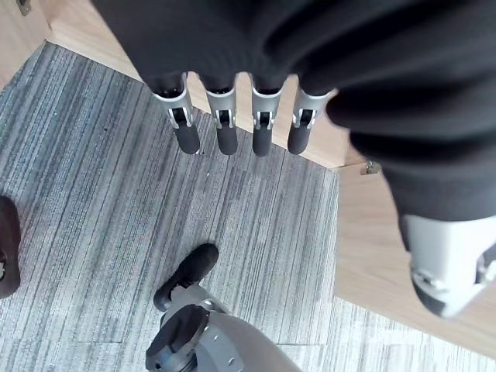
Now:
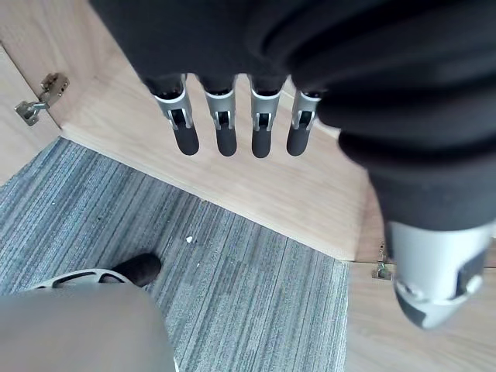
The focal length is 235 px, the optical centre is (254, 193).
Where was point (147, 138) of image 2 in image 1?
hidden
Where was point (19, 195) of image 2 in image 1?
[17, 105]
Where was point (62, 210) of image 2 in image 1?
[66, 121]
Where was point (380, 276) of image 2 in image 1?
[367, 172]
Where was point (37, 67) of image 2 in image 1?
out of view
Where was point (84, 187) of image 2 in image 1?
[83, 96]
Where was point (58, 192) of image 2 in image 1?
[57, 102]
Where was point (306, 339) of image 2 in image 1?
[304, 233]
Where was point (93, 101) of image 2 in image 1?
out of view
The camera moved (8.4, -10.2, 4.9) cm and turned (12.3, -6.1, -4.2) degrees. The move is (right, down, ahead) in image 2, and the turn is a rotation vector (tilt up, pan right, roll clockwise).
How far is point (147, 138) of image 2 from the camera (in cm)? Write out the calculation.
Match in image 1: hidden, so can't triangulate
Estimated depth ≈ 54.3 cm
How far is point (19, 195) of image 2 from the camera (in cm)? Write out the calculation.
Match in image 1: (17, 105)
Lens distortion: small
Corrected for the turn = (17, 105) rotated by (-12.3, 6.1, 4.2) degrees = (78, 151)
Disparity in x = 78 - 19 = 59 px
Pixels from centre = 78 - 254 = -176 px
Depth = (focal length · move right - pixels from centre · move ahead) / disparity = (235 · 8.4 - (-176) · 4.9) / 59 = (1974 - (-862.4)) / 59 = 2836.4 / 59 = 48.1 cm
